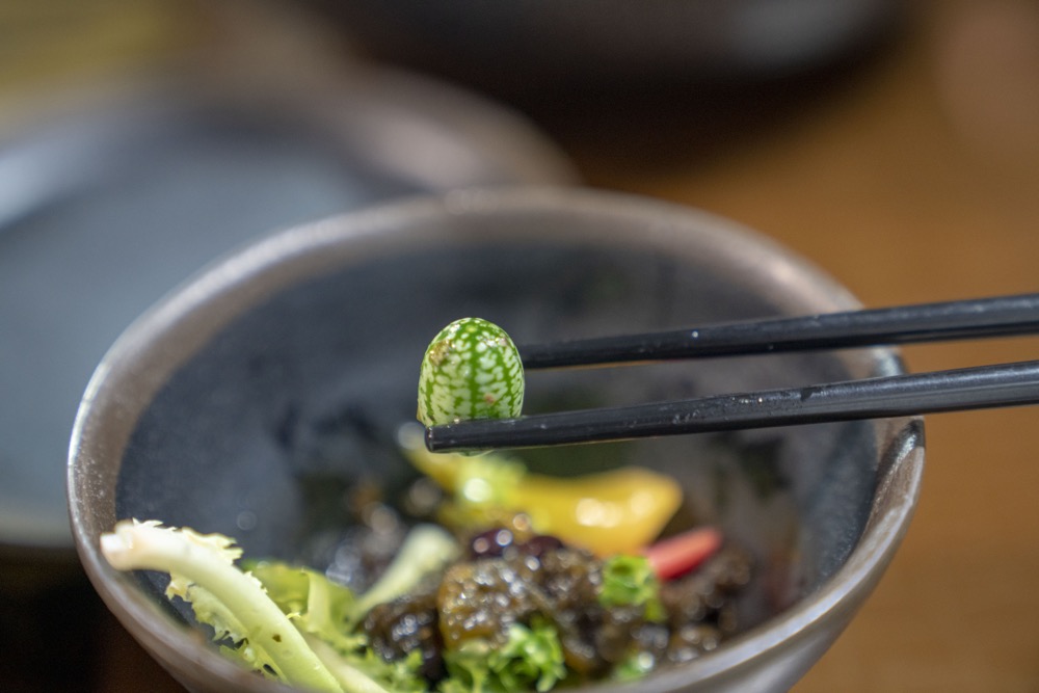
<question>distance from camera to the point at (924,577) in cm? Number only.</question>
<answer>29.5</answer>
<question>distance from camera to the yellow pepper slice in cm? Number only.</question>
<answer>27.6</answer>
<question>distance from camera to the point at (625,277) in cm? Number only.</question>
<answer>26.0</answer>
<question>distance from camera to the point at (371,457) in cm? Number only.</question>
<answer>27.3</answer>
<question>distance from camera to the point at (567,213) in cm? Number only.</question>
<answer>26.1</answer>
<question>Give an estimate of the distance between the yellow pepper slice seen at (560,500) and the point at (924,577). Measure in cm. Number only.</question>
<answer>7.8</answer>
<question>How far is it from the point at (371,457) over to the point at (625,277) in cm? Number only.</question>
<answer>5.8</answer>
